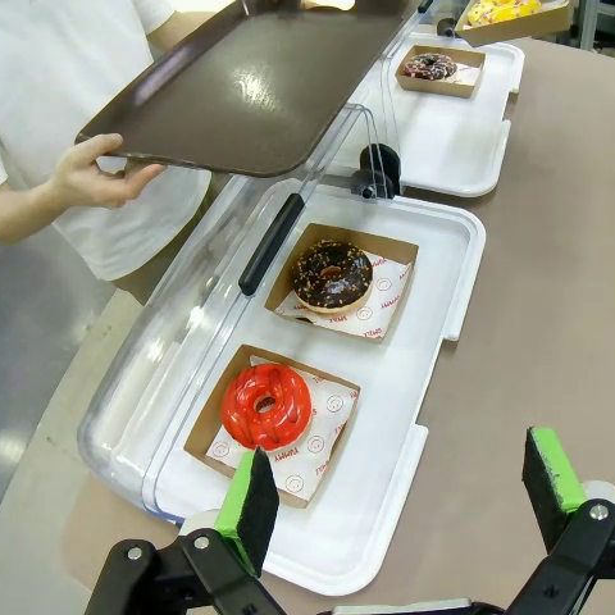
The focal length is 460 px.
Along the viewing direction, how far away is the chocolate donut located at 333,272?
52.6 centimetres.

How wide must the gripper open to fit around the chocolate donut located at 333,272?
9.2 centimetres.

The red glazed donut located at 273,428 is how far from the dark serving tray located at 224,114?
32.5 centimetres.

